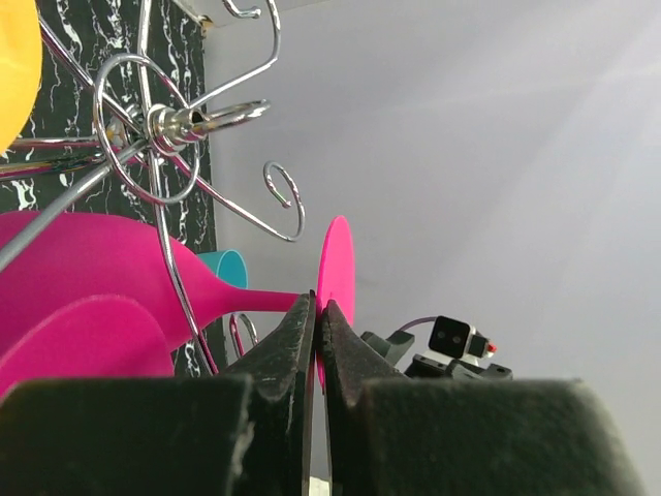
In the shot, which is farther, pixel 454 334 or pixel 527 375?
pixel 527 375

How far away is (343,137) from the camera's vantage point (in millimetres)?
784

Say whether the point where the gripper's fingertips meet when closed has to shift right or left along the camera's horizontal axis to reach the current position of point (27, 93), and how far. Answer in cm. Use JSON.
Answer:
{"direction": "left", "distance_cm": 6.6}

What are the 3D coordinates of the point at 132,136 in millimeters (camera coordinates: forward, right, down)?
(149, -71, -42)

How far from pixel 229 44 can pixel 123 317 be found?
89.3 centimetres

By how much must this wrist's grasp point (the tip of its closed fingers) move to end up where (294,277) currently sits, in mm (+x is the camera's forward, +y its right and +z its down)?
(667, -55, 35)

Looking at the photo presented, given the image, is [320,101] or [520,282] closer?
[520,282]

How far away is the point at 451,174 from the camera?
28.35 inches

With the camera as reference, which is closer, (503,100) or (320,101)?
(503,100)

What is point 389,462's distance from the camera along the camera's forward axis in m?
0.029

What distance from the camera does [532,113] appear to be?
681 millimetres

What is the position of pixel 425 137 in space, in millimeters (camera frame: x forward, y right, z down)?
(735, 186, -205)

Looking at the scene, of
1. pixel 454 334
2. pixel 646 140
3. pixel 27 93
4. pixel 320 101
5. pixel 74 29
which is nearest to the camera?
pixel 27 93

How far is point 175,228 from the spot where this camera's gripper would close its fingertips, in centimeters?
59.0

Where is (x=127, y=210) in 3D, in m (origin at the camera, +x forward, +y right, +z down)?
(0.577, -0.280, -0.058)

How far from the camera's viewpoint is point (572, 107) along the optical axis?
0.664m

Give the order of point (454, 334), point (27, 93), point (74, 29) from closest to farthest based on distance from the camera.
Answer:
1. point (27, 93)
2. point (454, 334)
3. point (74, 29)

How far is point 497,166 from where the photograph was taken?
696 mm

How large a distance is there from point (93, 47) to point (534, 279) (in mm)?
755

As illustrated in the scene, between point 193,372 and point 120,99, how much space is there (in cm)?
45.2

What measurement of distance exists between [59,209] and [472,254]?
0.687 m

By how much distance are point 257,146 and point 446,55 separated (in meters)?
0.400

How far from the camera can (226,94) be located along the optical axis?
2.813ft

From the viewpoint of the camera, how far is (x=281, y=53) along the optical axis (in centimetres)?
83.0

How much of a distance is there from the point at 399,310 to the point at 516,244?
23.5 cm

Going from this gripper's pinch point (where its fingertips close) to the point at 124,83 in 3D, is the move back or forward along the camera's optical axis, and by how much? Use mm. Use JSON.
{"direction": "forward", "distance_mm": 440}

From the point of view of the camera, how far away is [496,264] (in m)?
0.699
